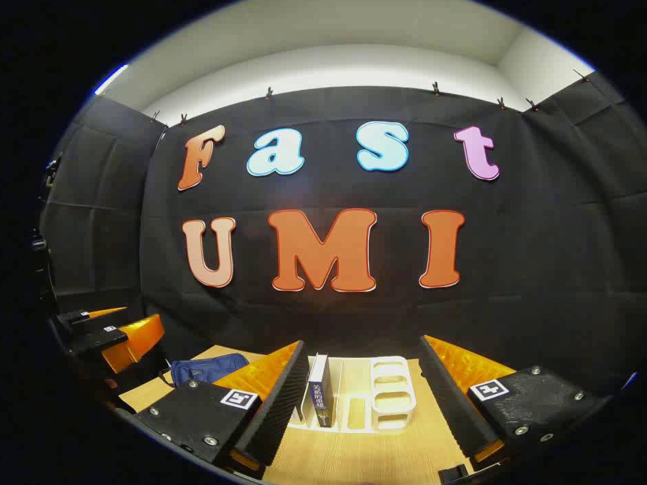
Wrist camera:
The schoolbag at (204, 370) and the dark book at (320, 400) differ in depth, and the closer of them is the dark book.
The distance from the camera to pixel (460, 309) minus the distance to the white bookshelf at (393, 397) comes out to 30.6 centimetres.
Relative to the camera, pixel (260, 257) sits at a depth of 76.2 centimetres.
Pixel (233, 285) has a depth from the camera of 79.6 centimetres.
